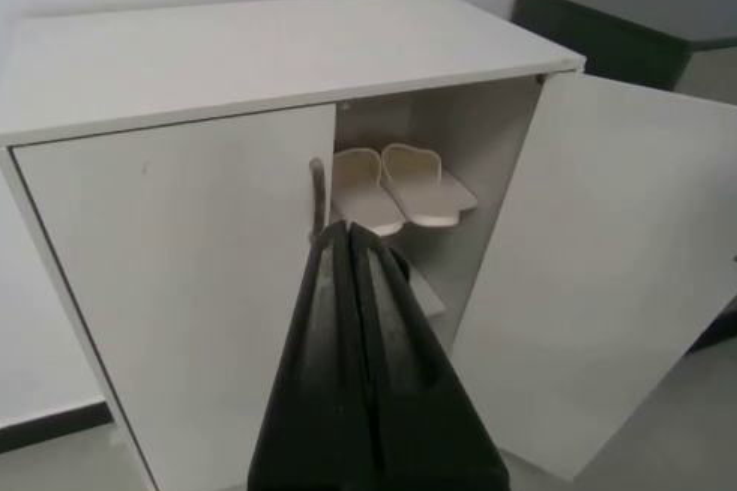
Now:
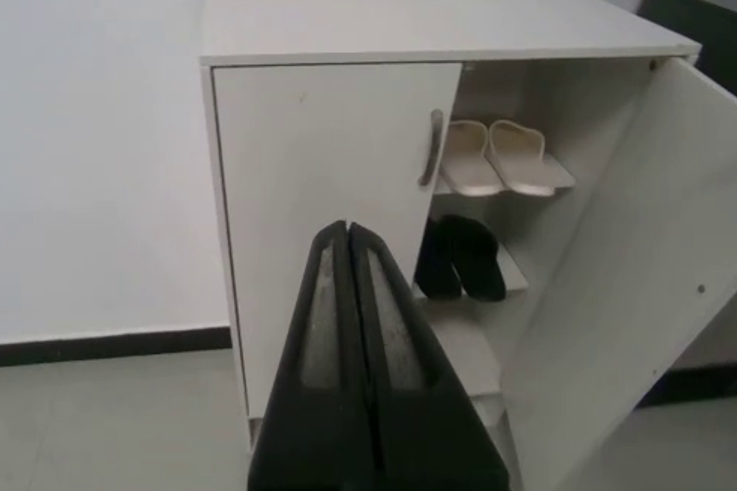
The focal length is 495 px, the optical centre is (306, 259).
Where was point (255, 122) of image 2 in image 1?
[89, 203]
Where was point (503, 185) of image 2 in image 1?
[405, 218]
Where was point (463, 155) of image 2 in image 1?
[356, 187]
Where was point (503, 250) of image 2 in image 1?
[417, 275]
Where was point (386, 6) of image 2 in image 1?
[242, 36]
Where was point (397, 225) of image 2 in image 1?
[292, 285]
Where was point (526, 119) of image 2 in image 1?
[419, 134]
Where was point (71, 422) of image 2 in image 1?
out of view
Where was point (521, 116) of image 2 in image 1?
[414, 131]
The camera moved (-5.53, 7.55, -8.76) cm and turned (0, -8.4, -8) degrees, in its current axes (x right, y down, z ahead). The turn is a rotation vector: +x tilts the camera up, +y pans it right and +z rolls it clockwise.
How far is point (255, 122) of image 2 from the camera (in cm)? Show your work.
Same point in image 1: (89, 203)
Lens distortion: small
Without the rotation = (89, 203) rotated by (0, 8.4, 8) degrees = (180, 182)
Parallax in x = 180 - 255 = -75 px
Pixels from centre = 180 - 306 = -126 px
Depth = (focal length * move right - pixels from centre * move ahead) / parallax = (495 * (-5.53) - (-126) * (-8.76)) / (-75) = (-2737.35 - 1103.76) / (-75) = -3841.11 / (-75) = 51.2 cm
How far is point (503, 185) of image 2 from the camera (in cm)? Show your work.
Same point in image 1: (405, 218)
Lens distortion: small
Without the rotation = (405, 218) rotated by (0, 8.4, 8) degrees = (488, 236)
Parallax in y = 236 - 185 = 51 px
Pixels from centre = 236 - 259 = -23 px
Depth = (focal length * move down - pixels from centre * move ahead) / parallax = (495 * 7.55 - (-23) * (-8.76)) / 51 = (3737.25 - 201.48) / 51 = 3535.77 / 51 = 69.3 cm
